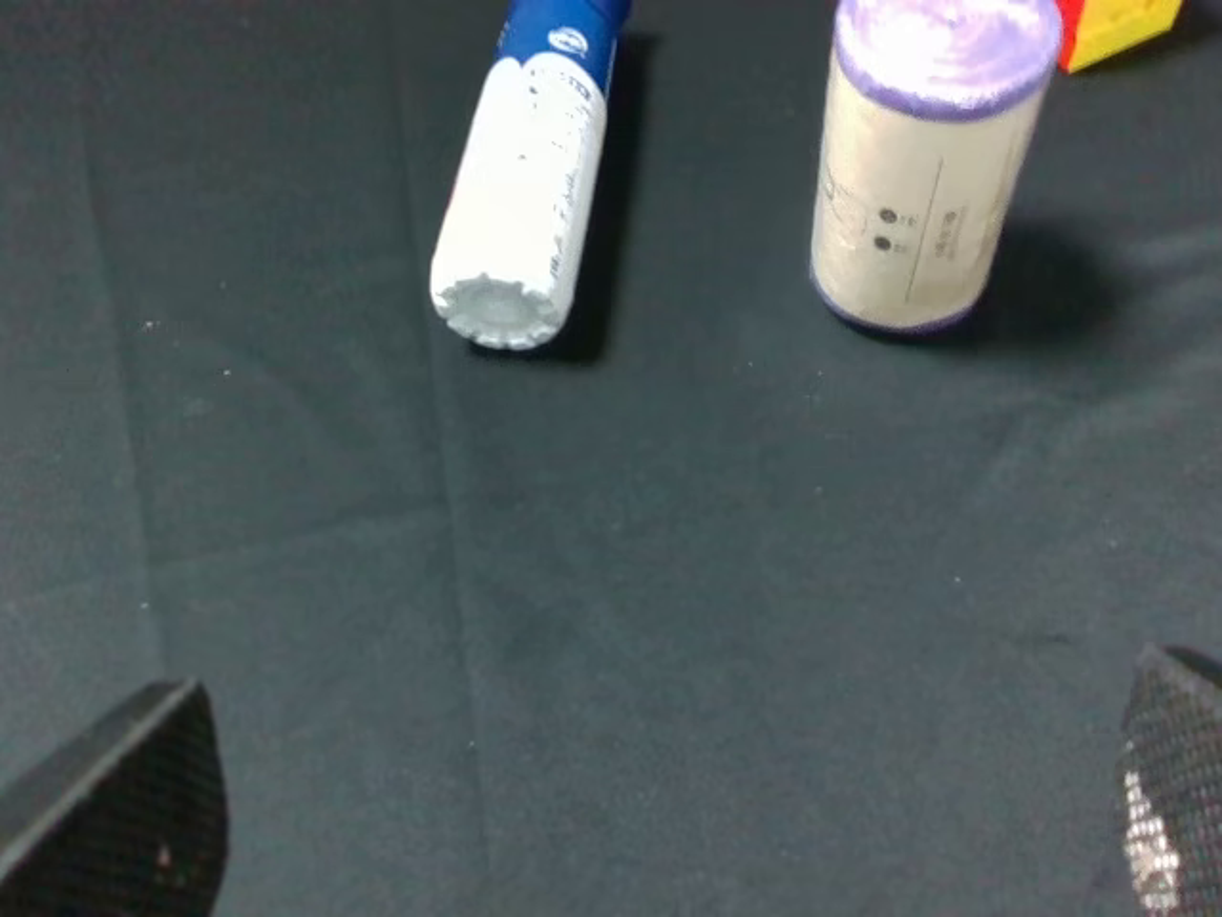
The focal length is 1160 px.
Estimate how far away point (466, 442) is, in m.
0.416
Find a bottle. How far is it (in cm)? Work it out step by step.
Pixel: (529, 180)
Edges: (462, 155), (595, 181)
Apparent span = √((595 - 462)² + (181 - 155)²) = 136 px
Real span ≈ 5.0 cm
Depth = focal length × real span / apparent span = 1160 × 5.0 / 136 = 42.6 cm
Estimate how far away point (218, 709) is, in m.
0.371
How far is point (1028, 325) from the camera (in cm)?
42.7
